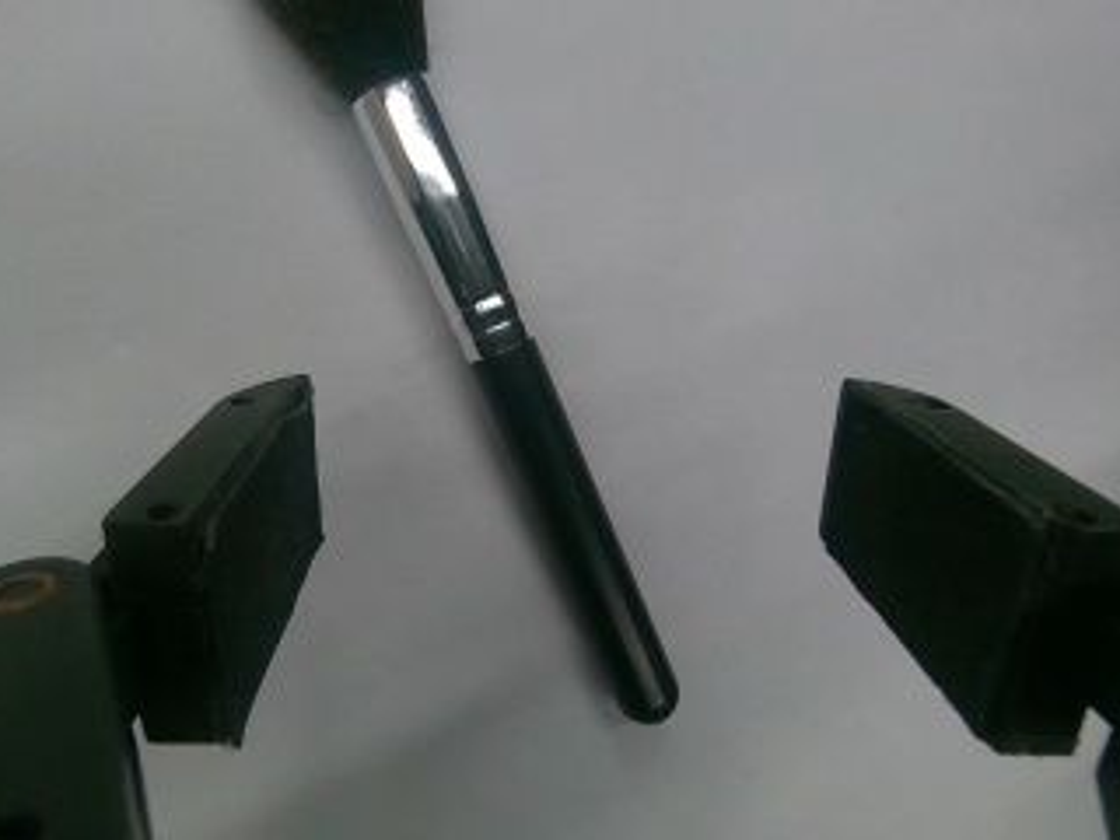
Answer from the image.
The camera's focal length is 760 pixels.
Operator: How long is the silver ferrule in reality?
a) 1.8 in b) 0.9 in
Robot: a)
Operator: will need to grip the black handle, how wide is it
a) 0.4 in b) 0.9 in
Robot: a)
Operator: Measure the width of the silver ferrule from the image. (Unit: inches)
Robot: 0.5 in
Operator: Roughly how long would you say the black handle is?
a) 2.8 in b) 1.6 in
Robot: a)
Operator: Any idea how far the black handle at (516, 379) is from the brush at (358, 36)?
a) 2.3 in b) 1.5 in
Robot: a)
